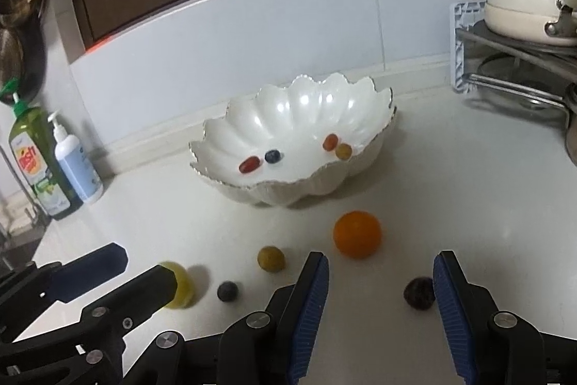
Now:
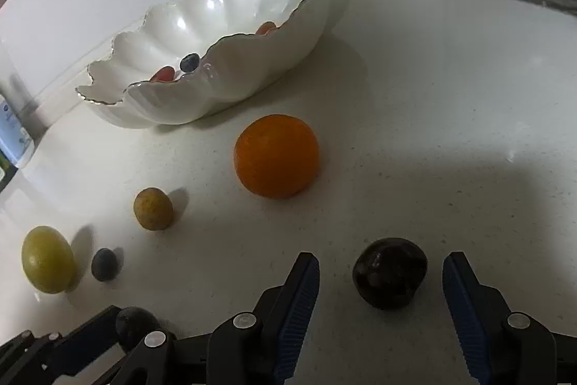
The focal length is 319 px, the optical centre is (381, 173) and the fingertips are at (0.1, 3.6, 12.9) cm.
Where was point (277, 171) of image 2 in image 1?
[362, 244]
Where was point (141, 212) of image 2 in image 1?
[266, 261]
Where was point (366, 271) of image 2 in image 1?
[403, 302]
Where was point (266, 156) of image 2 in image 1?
[355, 235]
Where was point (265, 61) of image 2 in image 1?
[346, 172]
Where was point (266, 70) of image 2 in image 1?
[344, 177]
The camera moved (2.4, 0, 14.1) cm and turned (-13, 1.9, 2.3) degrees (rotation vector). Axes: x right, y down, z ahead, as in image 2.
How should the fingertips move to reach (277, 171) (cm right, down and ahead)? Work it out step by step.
Same point in image 1: (362, 244)
Lens distortion: small
Without the rotation = (362, 244) rotated by (13, -1.9, -2.3) degrees = (353, 171)
Disparity in x = 353 − 277 = 76 px
Pixels from centre = 353 − 381 = -28 px
Depth = (focal length × move right − pixels from centre × move ahead) ÷ disparity = (319 × 2.4 − (-28) × 14.1) ÷ 76 = (765.6 − (-394.8)) ÷ 76 = 1160.4 ÷ 76 = 15.3 cm
Right of the camera = (x − centre x) × depth ÷ focal length = (277 − 381) × 15.3 ÷ 319 = -5.0 cm
Down from the camera = (y − centre y) × depth ÷ focal length = (171 − 173) × 15.3 ÷ 319 = -0.1 cm
From the fingertips = (right, down, depth) − fingertips = (-5.0, -0.1, 15.3) − (0.1, 3.6, 12.9) = (-5.1, -3.7, 2.4) cm
Would closing now pinch that exact spot? no
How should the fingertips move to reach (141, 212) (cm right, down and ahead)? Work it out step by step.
Same point in image 1: (266, 261)
Lens distortion: too large to triangulate
Depth ≈ 14.6 cm
Right of the camera ≈ -14.0 cm
Down from the camera ≈ 2.3 cm
From the fingertips = (right, down, depth) − fingertips = (-14.0, 2.3, 14.6) − (0.1, 3.6, 12.9) = (-14.1, -1.3, 1.7) cm
Would closing now pinch that exact spot? no
